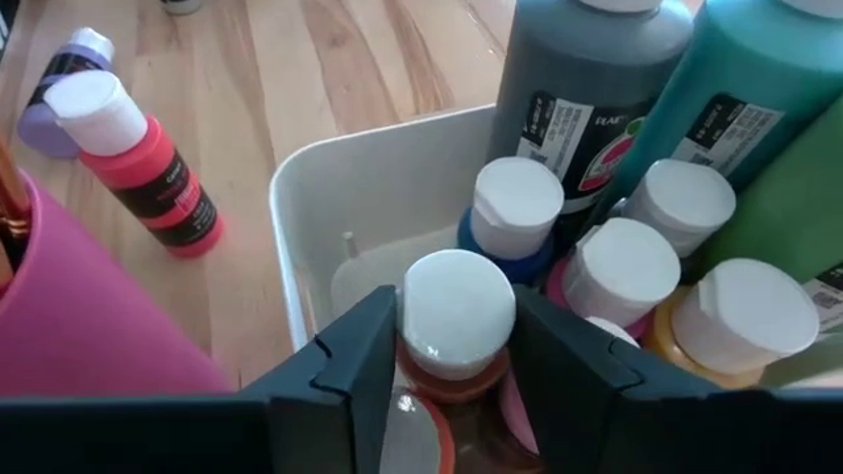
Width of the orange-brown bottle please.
2.3 centimeters

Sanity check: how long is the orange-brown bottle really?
3.9 centimeters

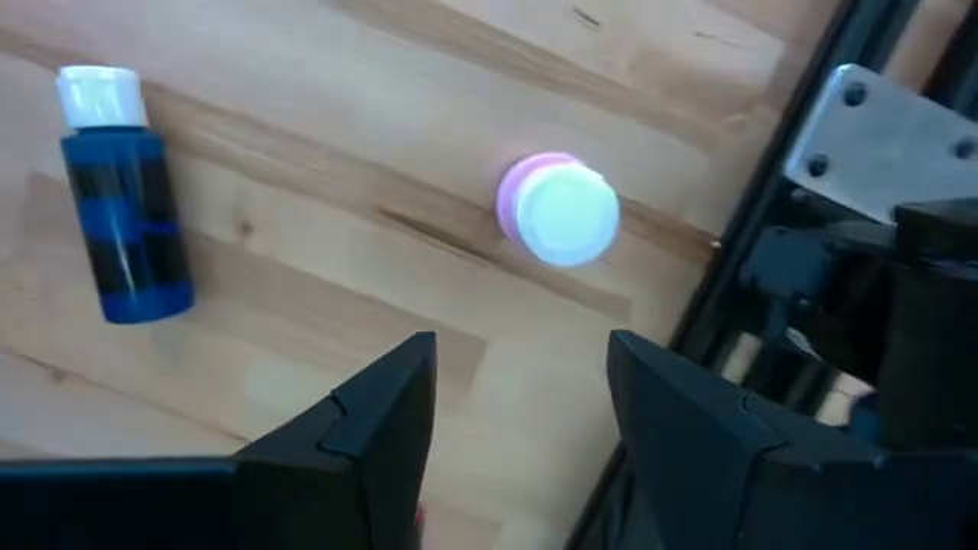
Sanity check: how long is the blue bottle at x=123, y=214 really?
10.0 centimeters

